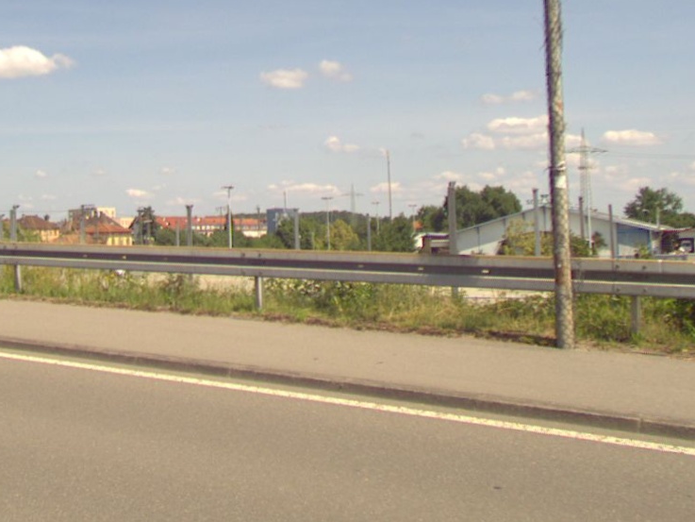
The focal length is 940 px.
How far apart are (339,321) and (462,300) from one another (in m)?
1.33

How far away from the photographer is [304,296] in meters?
11.9

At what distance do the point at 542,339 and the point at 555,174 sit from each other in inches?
57.6

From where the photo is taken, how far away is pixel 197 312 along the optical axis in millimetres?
10793

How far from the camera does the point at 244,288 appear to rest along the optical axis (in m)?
11.5

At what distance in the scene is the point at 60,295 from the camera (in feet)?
41.4

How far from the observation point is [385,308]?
10576 millimetres

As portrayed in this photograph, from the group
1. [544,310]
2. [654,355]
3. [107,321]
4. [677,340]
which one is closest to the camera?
[654,355]

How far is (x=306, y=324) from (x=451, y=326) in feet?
4.90

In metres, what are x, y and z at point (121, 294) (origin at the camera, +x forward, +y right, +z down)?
(12.35, -3.02, 0.46)

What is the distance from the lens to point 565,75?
28.3ft

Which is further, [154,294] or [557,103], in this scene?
[154,294]

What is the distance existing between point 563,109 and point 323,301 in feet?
12.6

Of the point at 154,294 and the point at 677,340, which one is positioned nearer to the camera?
the point at 677,340

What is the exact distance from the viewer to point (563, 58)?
855cm

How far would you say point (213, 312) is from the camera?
1081 centimetres

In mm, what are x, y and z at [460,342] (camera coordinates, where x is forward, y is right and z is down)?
(9102, 1003, 714)

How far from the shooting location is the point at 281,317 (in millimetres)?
10695

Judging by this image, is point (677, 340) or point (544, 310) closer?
point (677, 340)

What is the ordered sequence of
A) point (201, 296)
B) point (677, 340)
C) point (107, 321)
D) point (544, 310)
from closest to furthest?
point (677, 340), point (544, 310), point (107, 321), point (201, 296)

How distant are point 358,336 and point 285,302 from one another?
2.00 m

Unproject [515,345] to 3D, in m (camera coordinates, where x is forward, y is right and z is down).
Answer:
(8.92, 1.46, 0.73)

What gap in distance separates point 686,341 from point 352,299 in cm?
368
